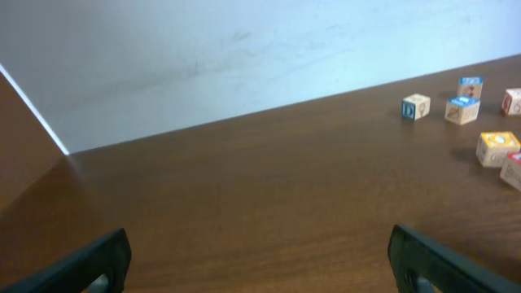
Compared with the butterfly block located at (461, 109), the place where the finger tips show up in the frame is lower.
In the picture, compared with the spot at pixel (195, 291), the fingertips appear higher.
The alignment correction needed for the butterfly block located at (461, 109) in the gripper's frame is 30 centimetres to the right and 5 centimetres down.
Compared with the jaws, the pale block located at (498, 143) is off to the right.
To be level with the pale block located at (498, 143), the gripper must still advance 21 centimetres.
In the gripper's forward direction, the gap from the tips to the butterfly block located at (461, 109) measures 31 centimetres.
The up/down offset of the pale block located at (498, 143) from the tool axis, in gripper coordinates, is 6 centimetres down.
